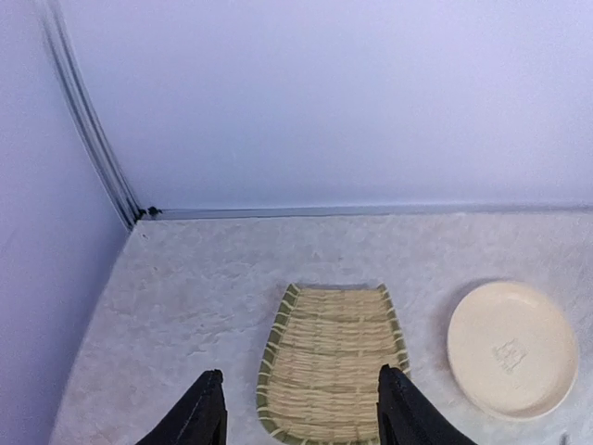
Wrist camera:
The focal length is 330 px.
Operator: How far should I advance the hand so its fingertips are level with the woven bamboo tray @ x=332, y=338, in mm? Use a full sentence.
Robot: Measured along the approach axis, the fingertips are short of the woven bamboo tray @ x=332, y=338 by 222 mm.
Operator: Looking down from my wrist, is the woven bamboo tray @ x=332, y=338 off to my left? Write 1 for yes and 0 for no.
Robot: 0
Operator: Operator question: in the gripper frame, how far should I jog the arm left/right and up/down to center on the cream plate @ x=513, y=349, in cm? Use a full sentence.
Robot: Aligning the claw with the cream plate @ x=513, y=349 in the end effector's frame takes 28.5 cm to the right and 21.4 cm down.
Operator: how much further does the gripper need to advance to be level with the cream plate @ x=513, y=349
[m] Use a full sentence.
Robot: Measured along the approach axis, the fingertips are short of the cream plate @ x=513, y=349 by 0.171 m.
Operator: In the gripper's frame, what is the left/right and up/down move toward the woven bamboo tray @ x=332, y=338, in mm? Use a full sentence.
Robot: The alignment correction needed for the woven bamboo tray @ x=332, y=338 in the tool frame is 43 mm to the right and 211 mm down.
